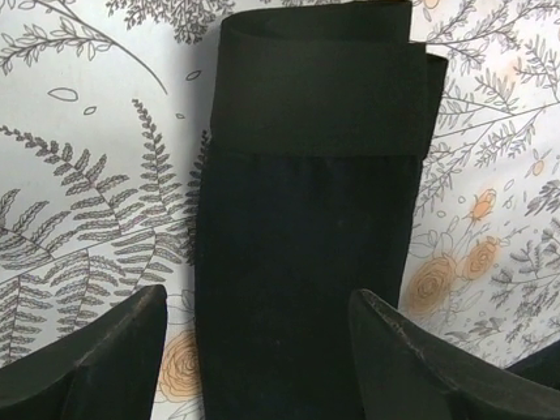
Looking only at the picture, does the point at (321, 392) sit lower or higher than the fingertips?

Lower.

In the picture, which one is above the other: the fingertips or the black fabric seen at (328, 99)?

The black fabric seen at (328, 99).

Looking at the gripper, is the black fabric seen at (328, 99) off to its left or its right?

right

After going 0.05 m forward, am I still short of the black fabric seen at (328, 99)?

Yes.

